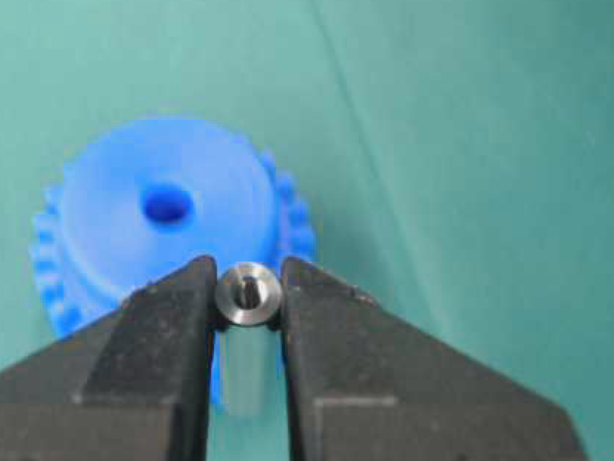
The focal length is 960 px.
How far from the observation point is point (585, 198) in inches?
12.49

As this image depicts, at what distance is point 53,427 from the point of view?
89mm

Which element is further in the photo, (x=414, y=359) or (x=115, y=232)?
(x=115, y=232)

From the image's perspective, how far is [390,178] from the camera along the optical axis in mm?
318

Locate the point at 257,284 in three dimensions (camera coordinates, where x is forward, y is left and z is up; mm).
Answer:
(140, 7, -8)

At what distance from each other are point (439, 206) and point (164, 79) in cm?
10.6

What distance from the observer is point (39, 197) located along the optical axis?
0.307 m

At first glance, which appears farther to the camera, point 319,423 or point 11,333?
point 11,333

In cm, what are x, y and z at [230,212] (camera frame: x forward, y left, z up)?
(25.3, 2.0, 0.5)

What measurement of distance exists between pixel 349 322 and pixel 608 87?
9.98 inches

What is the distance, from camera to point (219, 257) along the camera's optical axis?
0.245 m

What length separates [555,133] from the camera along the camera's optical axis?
1.088 ft

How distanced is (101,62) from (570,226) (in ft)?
0.557

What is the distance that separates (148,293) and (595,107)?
24.7 centimetres

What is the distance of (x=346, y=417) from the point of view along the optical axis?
9.4 cm

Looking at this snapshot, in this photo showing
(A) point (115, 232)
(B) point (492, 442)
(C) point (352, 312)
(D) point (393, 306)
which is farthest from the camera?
(D) point (393, 306)

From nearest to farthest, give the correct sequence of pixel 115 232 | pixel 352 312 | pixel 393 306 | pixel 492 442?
pixel 492 442 < pixel 352 312 < pixel 115 232 < pixel 393 306

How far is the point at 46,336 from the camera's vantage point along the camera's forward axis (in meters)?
0.280

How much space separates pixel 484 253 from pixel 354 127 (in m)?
0.063

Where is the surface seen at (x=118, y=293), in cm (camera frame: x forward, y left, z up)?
(23.8, 4.7, -1.6)

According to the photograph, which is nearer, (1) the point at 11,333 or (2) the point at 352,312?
(2) the point at 352,312

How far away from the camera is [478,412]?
94 millimetres

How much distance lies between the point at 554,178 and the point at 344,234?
0.073m
